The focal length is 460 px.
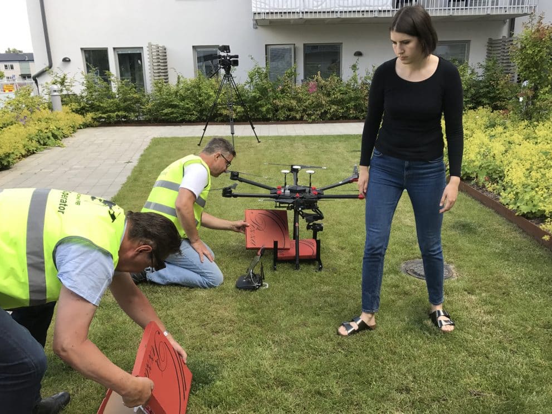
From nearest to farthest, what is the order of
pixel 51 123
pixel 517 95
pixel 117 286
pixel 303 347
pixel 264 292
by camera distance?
pixel 117 286, pixel 303 347, pixel 264 292, pixel 517 95, pixel 51 123

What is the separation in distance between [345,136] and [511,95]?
11.2 ft

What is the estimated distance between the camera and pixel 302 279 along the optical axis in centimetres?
353

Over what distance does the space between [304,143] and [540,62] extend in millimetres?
4360

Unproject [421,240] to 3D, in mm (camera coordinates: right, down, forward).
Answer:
(853, 195, 2677)

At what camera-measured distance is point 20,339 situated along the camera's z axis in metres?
1.55

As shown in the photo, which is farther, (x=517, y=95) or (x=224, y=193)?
(x=517, y=95)

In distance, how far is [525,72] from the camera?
23.3ft

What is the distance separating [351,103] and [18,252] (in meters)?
11.8

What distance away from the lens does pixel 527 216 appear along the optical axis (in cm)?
455

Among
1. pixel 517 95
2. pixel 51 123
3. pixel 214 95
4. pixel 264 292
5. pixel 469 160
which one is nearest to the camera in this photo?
pixel 264 292

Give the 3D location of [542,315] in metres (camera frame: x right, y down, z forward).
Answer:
(1.71, 0.69, 2.93)

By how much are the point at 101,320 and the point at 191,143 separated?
23.0 ft

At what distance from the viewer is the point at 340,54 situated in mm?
14374

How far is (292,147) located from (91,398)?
23.9ft

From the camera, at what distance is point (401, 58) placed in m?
2.32

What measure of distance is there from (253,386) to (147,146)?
785 cm

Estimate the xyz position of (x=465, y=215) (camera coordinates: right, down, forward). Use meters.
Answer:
(2.06, 0.10, 4.98)

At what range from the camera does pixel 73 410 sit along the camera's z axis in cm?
220

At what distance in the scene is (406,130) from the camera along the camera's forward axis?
246 cm

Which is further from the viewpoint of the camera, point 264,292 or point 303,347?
point 264,292

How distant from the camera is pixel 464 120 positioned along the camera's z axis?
28.0 feet

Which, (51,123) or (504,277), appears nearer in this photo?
(504,277)
